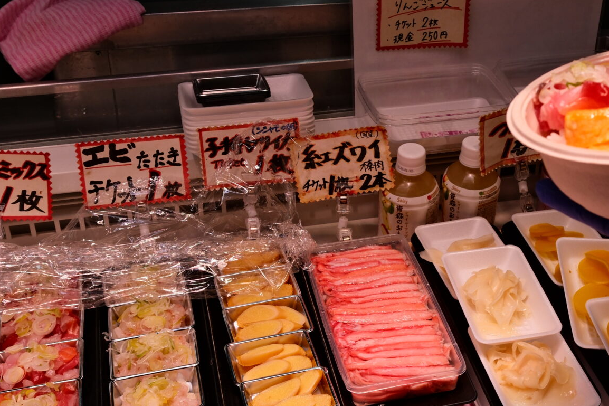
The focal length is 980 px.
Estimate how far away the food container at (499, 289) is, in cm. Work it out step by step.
Endpoints: (444, 256), (560, 330)
Real size ≈ 12.4 cm
Apparent size = sqrt((560 - 444)^2 + (330 - 256)^2) = 138 px
Distance from the camera = focal length * real size / apparent size = 980 * 12.4 / 138 = 88.1 cm
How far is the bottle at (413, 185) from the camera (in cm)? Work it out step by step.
Endpoints: (408, 143), (408, 239)
Real size ≈ 10.2 cm
Apparent size = 239 - 143 = 96 px
Distance from the camera = focal length * real size / apparent size = 980 * 10.2 / 96 = 104.1 cm
